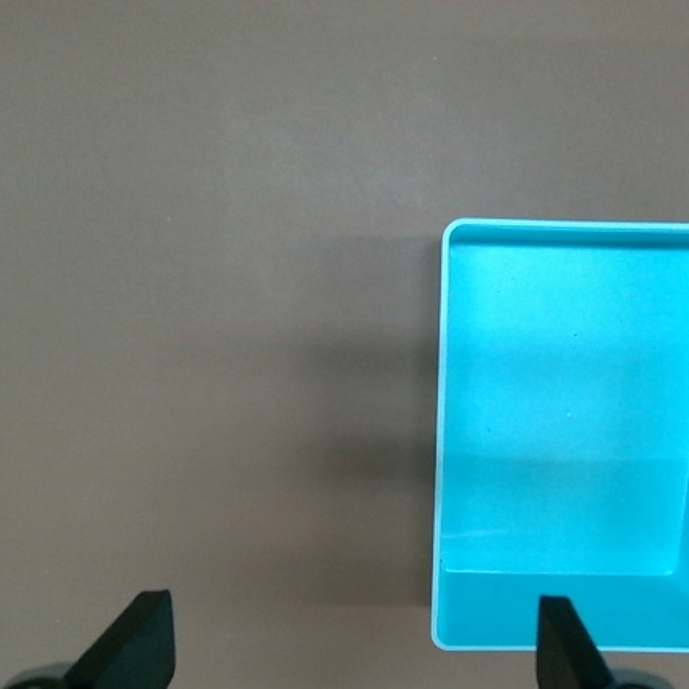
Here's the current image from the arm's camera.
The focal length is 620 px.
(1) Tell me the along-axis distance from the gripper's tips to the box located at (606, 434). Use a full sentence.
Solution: In the gripper's forward direction, the gap from the tips to the box located at (606, 434) measures 36.9 centimetres.
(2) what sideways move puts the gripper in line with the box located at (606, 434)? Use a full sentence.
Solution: Laterally, the box located at (606, 434) lies away from the gripper tips by 19.1 centimetres to the right.
